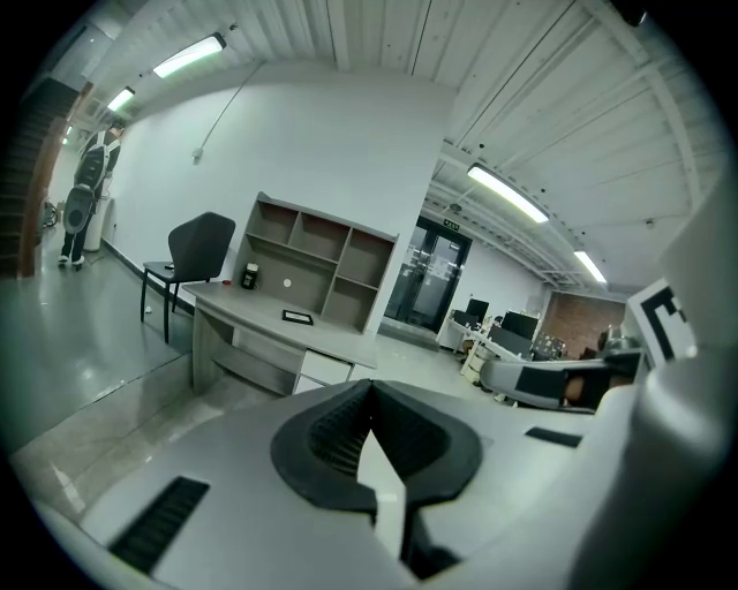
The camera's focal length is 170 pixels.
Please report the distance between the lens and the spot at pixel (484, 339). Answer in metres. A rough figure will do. 2.4 m.
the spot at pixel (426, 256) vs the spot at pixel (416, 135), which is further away The spot at pixel (426, 256).
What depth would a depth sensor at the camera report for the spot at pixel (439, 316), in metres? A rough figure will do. 3.8 m.
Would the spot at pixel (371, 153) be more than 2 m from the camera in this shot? No.
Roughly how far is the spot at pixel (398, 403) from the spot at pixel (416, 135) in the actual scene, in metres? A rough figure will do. 1.5 m.
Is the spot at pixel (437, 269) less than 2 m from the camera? No.
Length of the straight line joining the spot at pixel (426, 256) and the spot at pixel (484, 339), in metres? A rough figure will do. 2.1 m.
